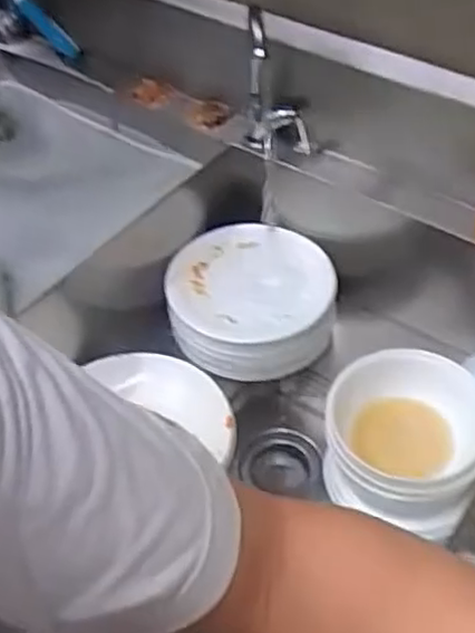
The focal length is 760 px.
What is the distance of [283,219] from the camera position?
113.0 cm

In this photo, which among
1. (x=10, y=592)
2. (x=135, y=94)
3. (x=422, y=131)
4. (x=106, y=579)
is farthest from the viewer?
(x=135, y=94)

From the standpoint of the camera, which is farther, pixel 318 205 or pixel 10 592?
pixel 318 205

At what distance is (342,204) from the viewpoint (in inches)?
41.55

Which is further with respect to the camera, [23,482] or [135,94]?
[135,94]

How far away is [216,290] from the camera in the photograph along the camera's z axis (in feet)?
3.512

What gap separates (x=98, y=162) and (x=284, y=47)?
1.309 feet

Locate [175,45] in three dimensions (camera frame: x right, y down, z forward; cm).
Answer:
(-9.6, -42.5, 120.1)

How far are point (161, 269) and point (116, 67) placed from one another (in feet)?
1.377

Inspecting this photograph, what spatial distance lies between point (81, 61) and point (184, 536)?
3.941 ft

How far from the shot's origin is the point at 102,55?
132.4 cm

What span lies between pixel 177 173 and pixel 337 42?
0.336 meters

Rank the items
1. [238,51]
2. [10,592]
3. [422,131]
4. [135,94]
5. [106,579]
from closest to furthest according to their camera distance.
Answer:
1. [10,592]
2. [106,579]
3. [422,131]
4. [238,51]
5. [135,94]

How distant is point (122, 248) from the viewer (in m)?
1.165

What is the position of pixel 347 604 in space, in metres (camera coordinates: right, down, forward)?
(0.048, 0.126, 0.330)

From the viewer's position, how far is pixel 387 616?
323mm

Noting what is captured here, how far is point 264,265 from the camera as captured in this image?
1.094 meters

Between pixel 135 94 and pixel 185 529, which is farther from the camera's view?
pixel 135 94

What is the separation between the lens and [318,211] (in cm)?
108.9

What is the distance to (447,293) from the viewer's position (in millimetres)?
1109

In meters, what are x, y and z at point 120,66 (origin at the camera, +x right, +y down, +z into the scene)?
(-0.197, -0.424, 1.302)

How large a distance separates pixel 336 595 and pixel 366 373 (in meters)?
0.598

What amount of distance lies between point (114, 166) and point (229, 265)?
30.5 cm
